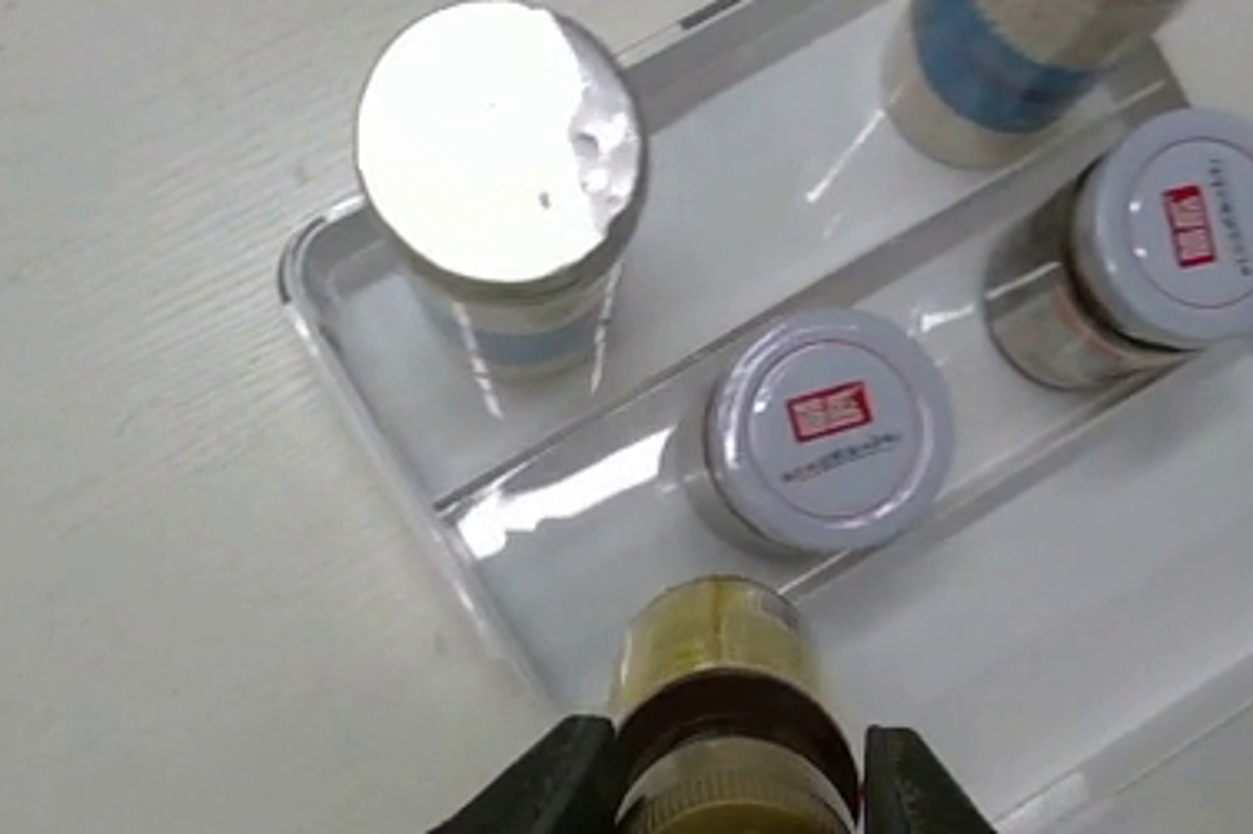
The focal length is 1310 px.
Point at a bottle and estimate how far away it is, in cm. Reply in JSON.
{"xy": [1168, 254], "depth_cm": 34.0}
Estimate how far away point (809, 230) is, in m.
0.420
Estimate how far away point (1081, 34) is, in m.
0.320
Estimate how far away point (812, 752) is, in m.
0.167
